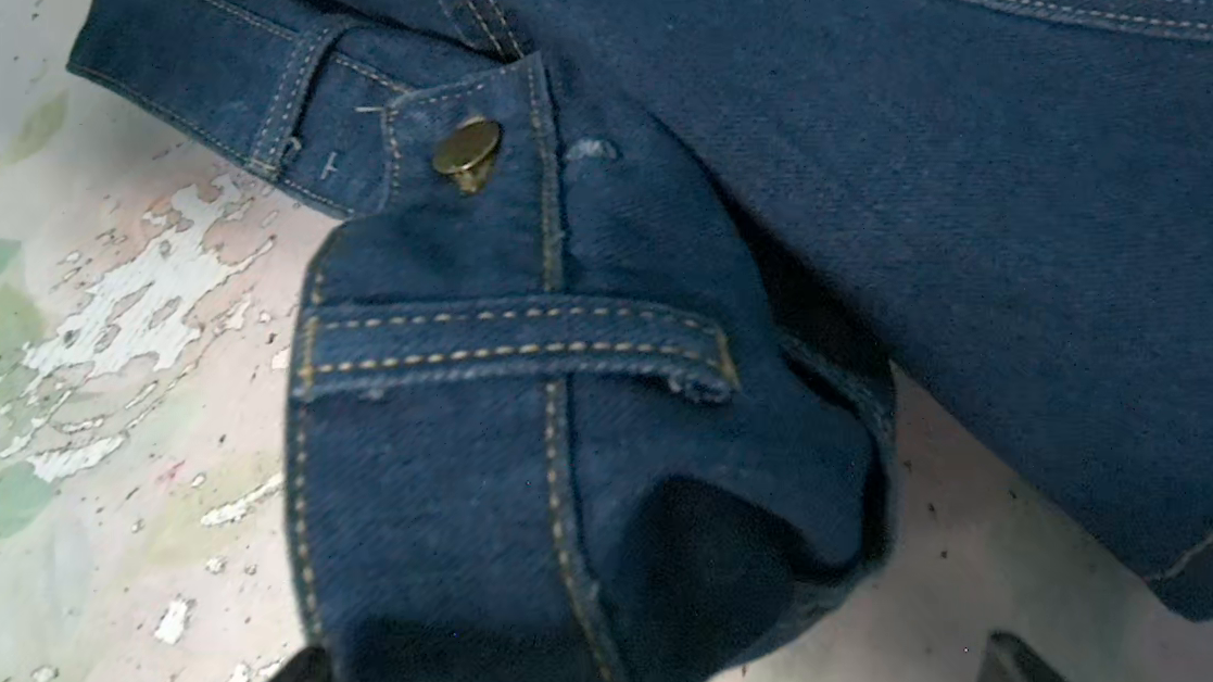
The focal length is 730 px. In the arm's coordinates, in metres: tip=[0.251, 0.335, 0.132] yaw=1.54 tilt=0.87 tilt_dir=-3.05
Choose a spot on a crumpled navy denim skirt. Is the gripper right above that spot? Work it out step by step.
Crumpled navy denim skirt: at (939, 144)
Where the gripper would land: (695, 618)
Error right in the image: about 0.063 m
Error up in the image: about 0.096 m
Image right, in the arm's axes = (cos(yaw), sin(yaw)) = (cos(1.54), sin(1.54)) = (0.031, 1.000)
Image up, in the arm's axes = (-sin(yaw), cos(yaw)) = (-1.000, 0.031)
Move = error right * image right + error up * image up = 0.063 * (0.031, 1.000) + 0.096 * (-1.000, 0.031) = (-0.094, 0.066) m
New position = tip + move = (0.251, 0.335) + (-0.094, 0.066) = (0.157, 0.401) m
Distance to move = sqrt((-0.094)^2 + 0.066^2) = 0.115 m
Lined up (within 0.02 m)? 0.115 >= 0.02, so no
